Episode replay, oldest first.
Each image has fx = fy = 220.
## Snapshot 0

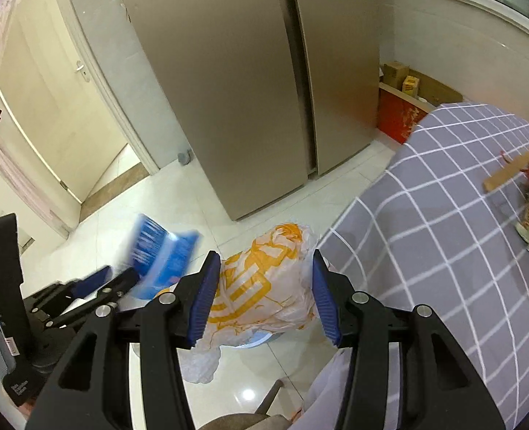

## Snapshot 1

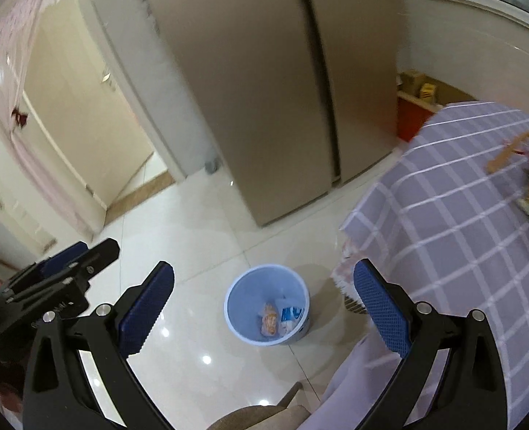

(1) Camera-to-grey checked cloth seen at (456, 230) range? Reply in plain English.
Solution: Around 12.8 cm.
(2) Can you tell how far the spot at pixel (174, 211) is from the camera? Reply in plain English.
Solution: I'd estimate 134.0 cm.
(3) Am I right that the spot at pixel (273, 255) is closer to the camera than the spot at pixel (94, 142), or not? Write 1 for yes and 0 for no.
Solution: 1
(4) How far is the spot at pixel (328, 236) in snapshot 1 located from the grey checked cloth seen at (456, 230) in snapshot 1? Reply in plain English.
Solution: roughly 83.5 cm
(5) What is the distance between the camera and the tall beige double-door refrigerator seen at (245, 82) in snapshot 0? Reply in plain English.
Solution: That's 59.5 cm.
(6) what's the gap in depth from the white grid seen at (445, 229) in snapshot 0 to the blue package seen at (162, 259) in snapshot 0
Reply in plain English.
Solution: Approximately 8.2 cm.
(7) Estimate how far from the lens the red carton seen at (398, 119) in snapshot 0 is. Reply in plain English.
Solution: 100.9 cm or so.
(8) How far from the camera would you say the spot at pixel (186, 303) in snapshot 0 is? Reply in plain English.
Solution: It's about 7.9 cm away.
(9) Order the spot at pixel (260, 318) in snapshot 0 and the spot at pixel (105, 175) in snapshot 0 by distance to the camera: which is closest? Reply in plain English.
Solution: Should be the spot at pixel (260, 318) in snapshot 0.
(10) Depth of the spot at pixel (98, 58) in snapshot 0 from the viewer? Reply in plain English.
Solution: The camera is 73.2 cm from the spot at pixel (98, 58) in snapshot 0.
